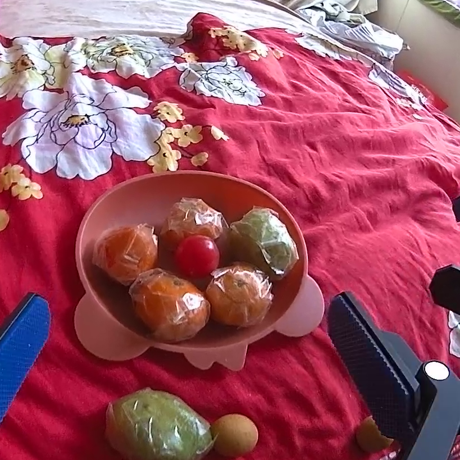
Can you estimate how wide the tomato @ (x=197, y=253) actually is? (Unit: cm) About 2.7 centimeters.
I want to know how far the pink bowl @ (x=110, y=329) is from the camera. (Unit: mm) Somewhere near 183 millimeters.
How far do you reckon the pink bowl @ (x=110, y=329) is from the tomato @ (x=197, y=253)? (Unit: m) The distance is about 0.069 meters.
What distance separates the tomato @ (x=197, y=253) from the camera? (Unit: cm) The tomato @ (x=197, y=253) sits about 20.6 centimeters away.
